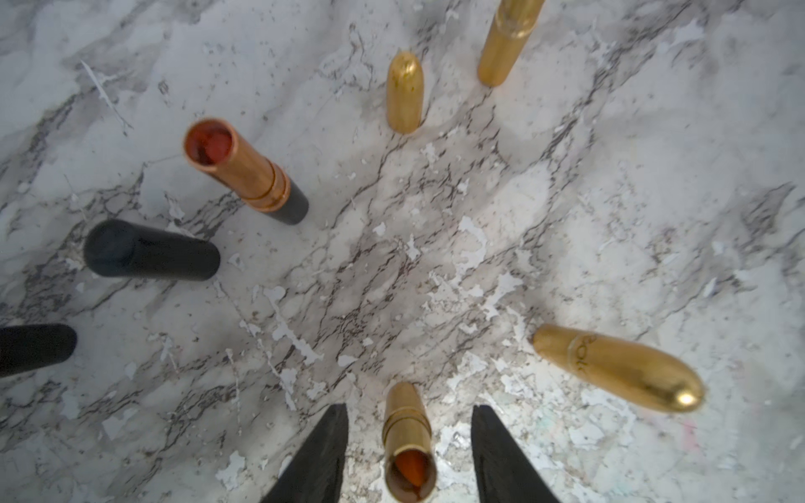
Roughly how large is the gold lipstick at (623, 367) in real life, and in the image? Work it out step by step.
True span: about 6.8 cm
Opposite edges: (535, 332), (703, 399)
Apparent span = sqrt((703 - 535)^2 + (399 - 332)^2) = 181 px
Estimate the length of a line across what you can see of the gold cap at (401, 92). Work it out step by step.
True span: about 1.7 cm
Opposite edges: (386, 92), (423, 92)
Apparent span = 423 - 386 = 37 px
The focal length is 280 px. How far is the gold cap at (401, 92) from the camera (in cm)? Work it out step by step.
Depth = focal length * true span / apparent span = 280 * 1.7 / 37 = 12.9 cm
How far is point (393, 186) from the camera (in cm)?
15.1
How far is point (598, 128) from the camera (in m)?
0.159
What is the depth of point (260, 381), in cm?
14.0
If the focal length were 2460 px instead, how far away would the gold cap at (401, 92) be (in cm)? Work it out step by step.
Depth = focal length * true span / apparent span = 2460 * 1.7 / 37 = 113.0 cm
